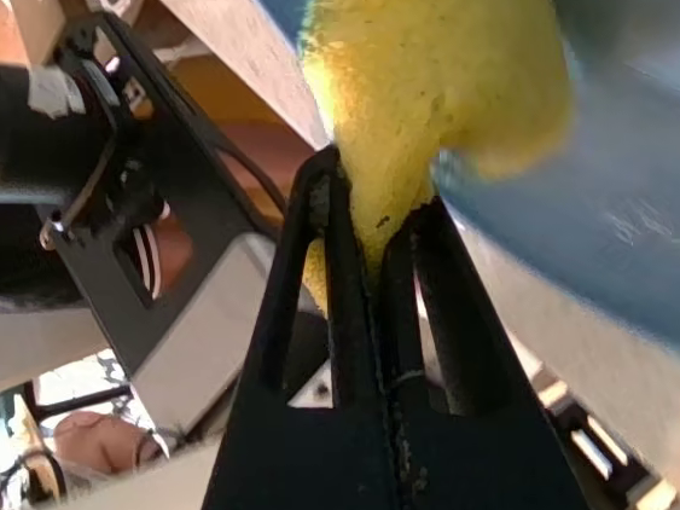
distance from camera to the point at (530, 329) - 276 mm
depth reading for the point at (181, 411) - 451 mm
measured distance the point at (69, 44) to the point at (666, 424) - 421 mm
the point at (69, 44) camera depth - 499 mm
